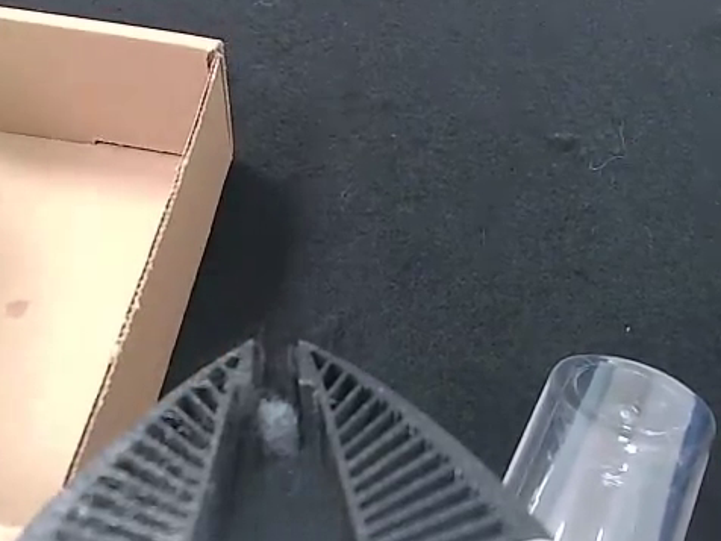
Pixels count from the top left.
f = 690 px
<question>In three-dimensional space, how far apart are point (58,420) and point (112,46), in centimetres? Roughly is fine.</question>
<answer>12 centimeters</answer>
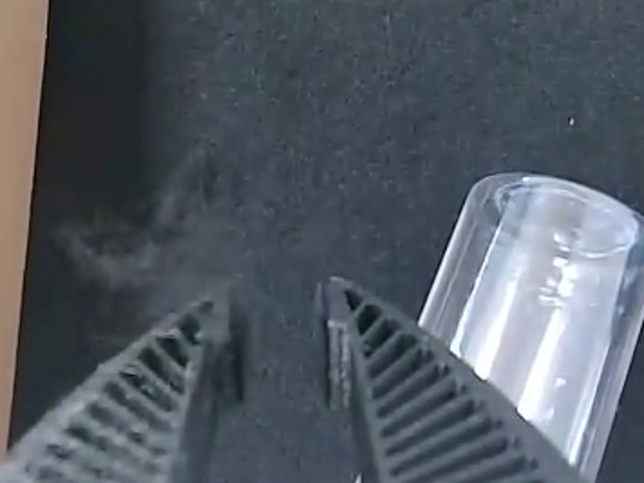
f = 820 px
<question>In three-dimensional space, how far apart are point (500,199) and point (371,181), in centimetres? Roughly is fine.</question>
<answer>4 centimeters</answer>
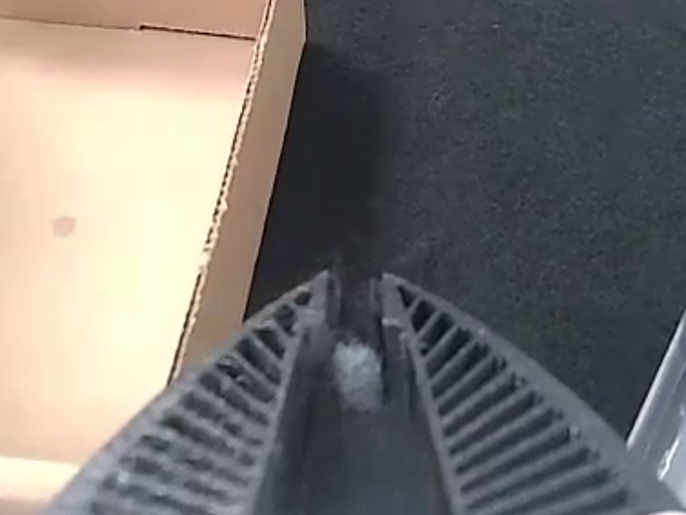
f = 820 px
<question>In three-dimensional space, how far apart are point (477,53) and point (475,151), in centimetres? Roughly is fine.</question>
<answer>4 centimeters</answer>
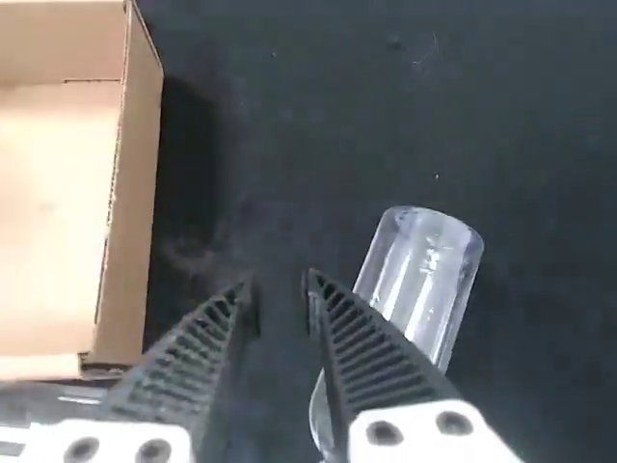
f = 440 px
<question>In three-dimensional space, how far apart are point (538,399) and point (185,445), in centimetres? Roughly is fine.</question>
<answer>16 centimeters</answer>
